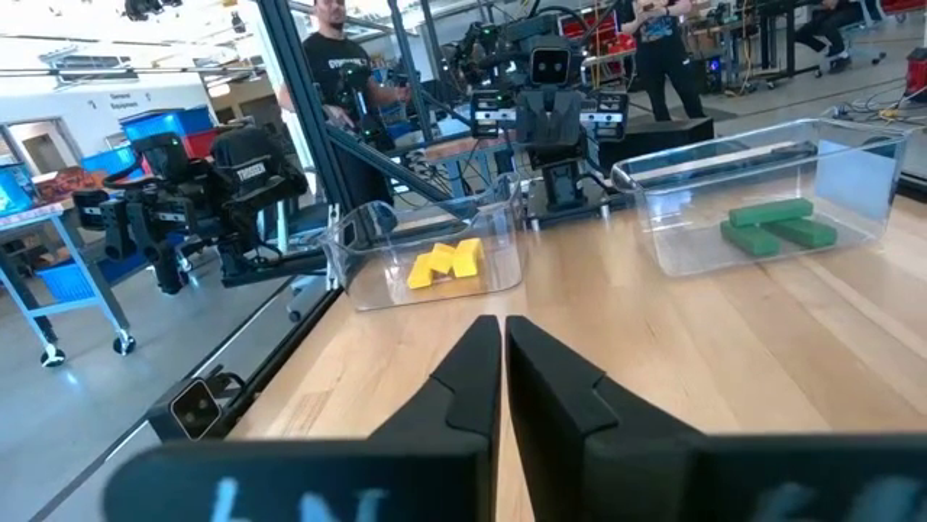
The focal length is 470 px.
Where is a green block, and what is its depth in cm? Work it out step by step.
Pixel: (790, 209)
Endpoints: (729, 218), (812, 205)
Span in pixels = √((812 − 729)² + (218 − 205)²) = 84 px
Actual span ≈ 8.5 cm
Distance = focal length × actual span ÷ span in pixels = 470 × 8.5 ÷ 84 = 47.6 cm
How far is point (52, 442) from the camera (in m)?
2.078
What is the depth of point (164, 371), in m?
2.498
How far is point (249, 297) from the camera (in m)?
3.259
